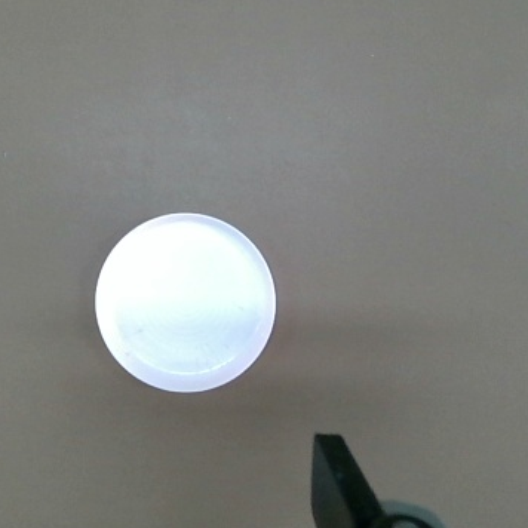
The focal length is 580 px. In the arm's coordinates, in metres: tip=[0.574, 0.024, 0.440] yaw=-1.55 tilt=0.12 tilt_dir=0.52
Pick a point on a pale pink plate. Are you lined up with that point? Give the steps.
Pale pink plate: at (186, 303)
Spot straight below the gripper: (198, 292)
Gap right in the image ~ -0.013 m
Gap up in the image ~ -0.012 m
Image right, in the arm's axes = (cos(yaw), sin(yaw)) = (cos(-1.55), sin(-1.55)) = (0.021, -1.000)
Image up, in the arm's axes = (-sin(yaw), cos(yaw)) = (1.000, 0.021)
Move = gap right * image right + gap up * image up = -0.013 * (0.021, -1.000) + (-0.012) * (1.000, 0.021) = (-0.012, 0.013) m
New position = tip + move = (0.574, 0.024) + (-0.012, 0.013) = (0.562, 0.037) m
Length of the move = sqrt((-0.012)**2 + 0.013**2) = 0.018 m
Lined up (within 0.02 m)? 0.018 < 0.02, so yes
